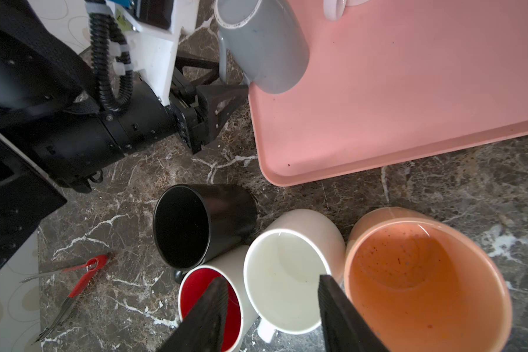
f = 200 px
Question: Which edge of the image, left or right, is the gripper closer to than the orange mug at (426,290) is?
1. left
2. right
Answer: 1. left

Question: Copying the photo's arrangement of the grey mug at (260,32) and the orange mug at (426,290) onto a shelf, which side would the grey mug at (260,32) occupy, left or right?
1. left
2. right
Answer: 1. left

